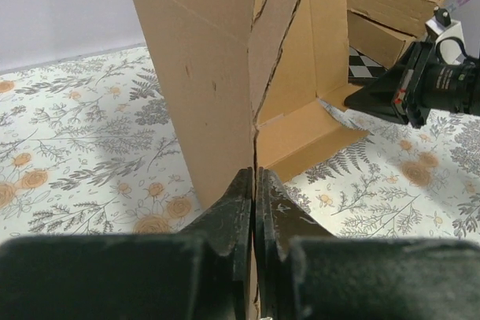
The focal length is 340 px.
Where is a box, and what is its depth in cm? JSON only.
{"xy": [382, 43], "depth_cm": 63.3}
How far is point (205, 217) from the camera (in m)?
0.089
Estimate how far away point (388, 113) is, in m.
0.432
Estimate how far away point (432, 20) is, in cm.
44.2
